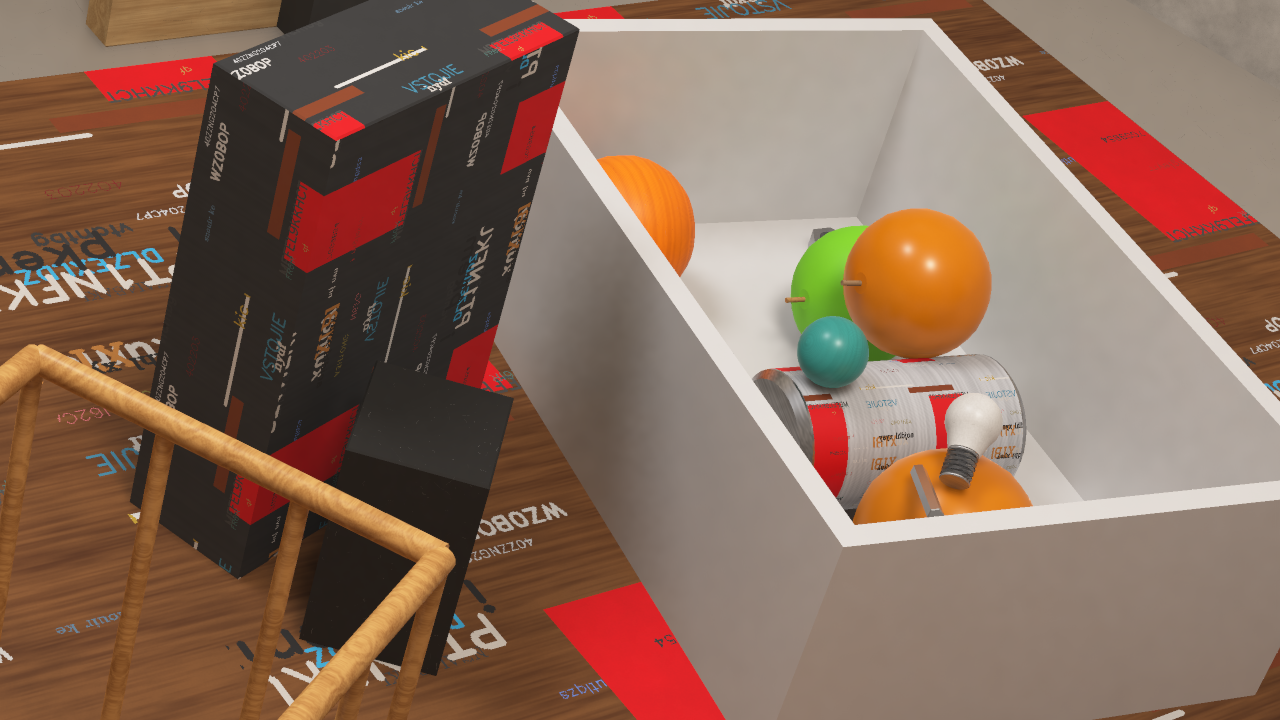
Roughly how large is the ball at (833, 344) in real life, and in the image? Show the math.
Actual size ~ 3.1 cm
Endpoints: (833, 316), (833, 387)
Apparent size = 387 - 316 = 71 px
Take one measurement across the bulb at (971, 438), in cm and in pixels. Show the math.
Actual size ~ 4.0 cm
Endpoints: (967, 487), (976, 393)
Apparent size = sqrt((976 - 967)**2 + (487 - 393)**2) = 94 px
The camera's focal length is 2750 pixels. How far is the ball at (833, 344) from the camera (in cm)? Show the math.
Distance = focal length * actual size / apparent size = 2750 * 3.1 / 71 = 120.1 cm
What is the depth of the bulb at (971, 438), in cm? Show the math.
Distance = focal length * actual size / apparent size = 2750 * 4.0 / 94 = 117.0 cm
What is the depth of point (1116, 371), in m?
1.289
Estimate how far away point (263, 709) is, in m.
1.067
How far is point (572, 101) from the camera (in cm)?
134.3
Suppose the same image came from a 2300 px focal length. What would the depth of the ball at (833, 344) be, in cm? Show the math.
Distance = focal length * actual size / apparent size = 2300 * 3.1 / 71 = 100.4 cm
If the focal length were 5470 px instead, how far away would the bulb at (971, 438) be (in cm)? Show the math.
Distance = focal length * actual size / apparent size = 5470 * 4.0 / 94 = 232.8 cm
